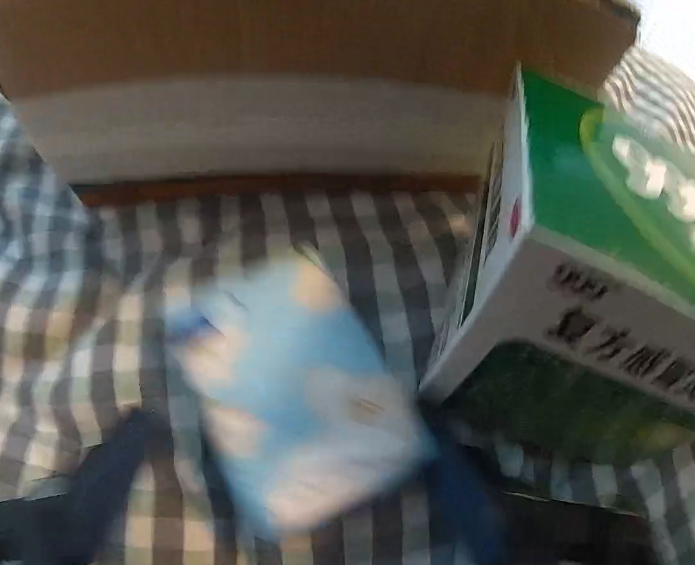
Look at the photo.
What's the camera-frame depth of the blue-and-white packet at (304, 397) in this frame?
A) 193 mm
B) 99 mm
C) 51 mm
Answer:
B
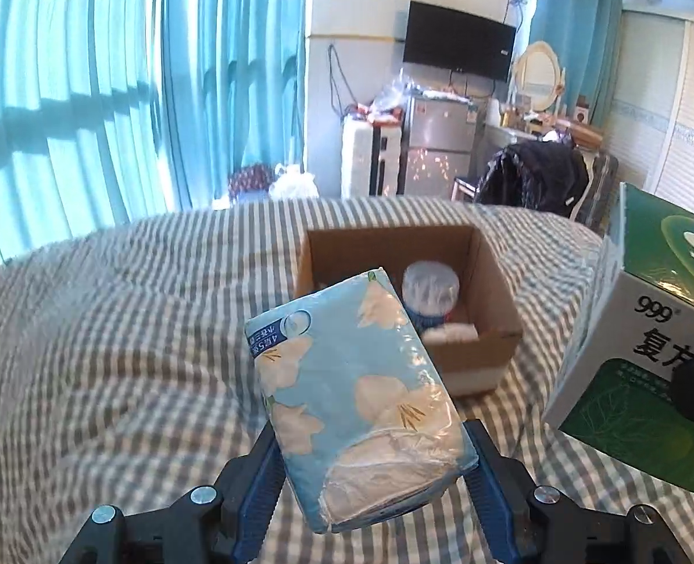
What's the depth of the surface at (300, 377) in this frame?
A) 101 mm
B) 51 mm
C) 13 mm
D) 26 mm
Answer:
A
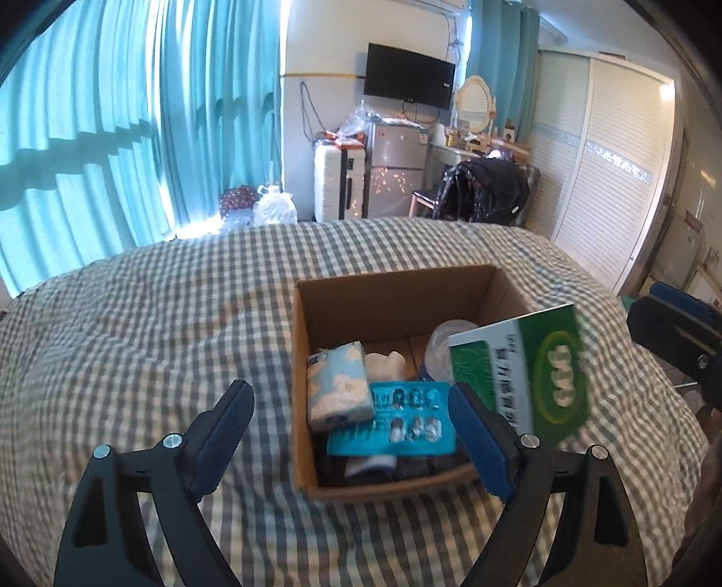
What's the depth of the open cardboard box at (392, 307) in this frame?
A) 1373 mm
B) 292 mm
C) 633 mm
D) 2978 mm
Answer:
B
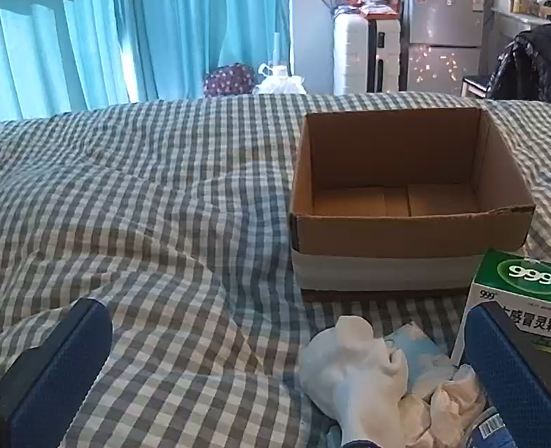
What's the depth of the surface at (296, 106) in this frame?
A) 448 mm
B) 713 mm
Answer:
B
